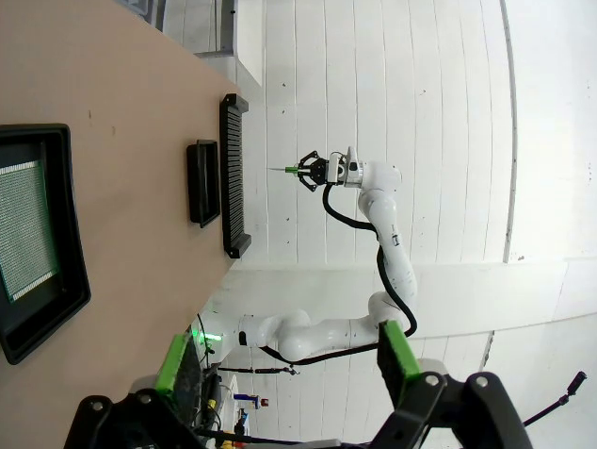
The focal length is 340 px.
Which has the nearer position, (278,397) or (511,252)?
(511,252)

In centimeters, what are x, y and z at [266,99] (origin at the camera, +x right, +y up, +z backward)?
(-19.3, 76.5, -199.2)

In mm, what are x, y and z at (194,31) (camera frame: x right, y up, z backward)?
(-683, 1270, -1927)

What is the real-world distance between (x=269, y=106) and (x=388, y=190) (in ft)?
4.167

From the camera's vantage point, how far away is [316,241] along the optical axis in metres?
2.166

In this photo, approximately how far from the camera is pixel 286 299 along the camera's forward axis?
2.257 metres

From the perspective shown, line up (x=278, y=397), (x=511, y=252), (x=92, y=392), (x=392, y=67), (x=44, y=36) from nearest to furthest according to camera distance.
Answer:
1. (x=44, y=36)
2. (x=92, y=392)
3. (x=392, y=67)
4. (x=511, y=252)
5. (x=278, y=397)

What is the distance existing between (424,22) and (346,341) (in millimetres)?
1949

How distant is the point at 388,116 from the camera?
1957 mm

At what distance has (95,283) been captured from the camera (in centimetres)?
36.6

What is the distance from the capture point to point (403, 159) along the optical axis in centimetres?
200.1

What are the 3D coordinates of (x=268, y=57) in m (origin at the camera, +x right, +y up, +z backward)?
(-0.183, 1.035, -1.935)

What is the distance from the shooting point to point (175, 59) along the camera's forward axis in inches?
22.72

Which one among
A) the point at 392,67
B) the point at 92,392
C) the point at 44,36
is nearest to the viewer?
the point at 44,36

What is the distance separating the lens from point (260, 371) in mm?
2086

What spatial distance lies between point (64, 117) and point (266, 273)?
198.4 centimetres

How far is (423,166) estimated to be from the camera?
199.8 centimetres

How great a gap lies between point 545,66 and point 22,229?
109.94 inches

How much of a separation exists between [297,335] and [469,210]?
1.543 m

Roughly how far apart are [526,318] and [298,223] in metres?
1.919

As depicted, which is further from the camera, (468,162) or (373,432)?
(373,432)

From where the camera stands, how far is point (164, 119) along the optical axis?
55.8 cm

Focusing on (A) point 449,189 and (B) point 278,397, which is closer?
(A) point 449,189
